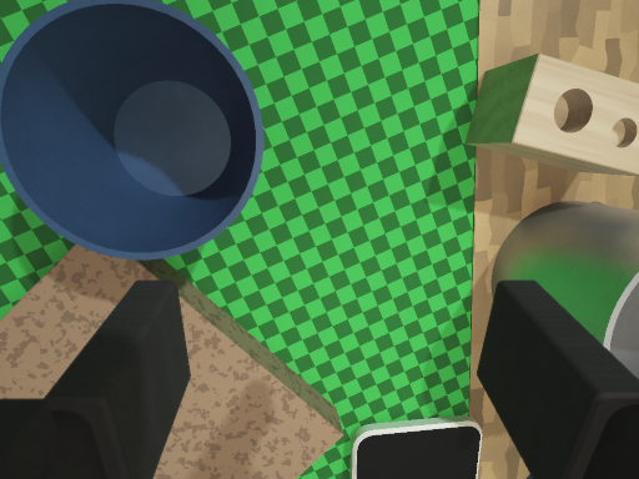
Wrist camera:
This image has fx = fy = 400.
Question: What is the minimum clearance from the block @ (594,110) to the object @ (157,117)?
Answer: About 9.9 centimetres.

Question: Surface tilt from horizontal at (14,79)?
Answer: About 82 deg.

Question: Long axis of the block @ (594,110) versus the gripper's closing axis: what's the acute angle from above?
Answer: About 12 deg.

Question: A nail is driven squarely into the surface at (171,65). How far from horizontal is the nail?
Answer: About 14 deg.

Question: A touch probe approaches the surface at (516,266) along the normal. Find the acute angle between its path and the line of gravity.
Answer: About 89 deg.

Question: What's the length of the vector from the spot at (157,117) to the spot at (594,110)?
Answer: About 17.9 centimetres.

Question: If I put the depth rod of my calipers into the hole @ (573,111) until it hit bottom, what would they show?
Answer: About 1.3 centimetres.

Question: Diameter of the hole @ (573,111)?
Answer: About 1.7 centimetres.

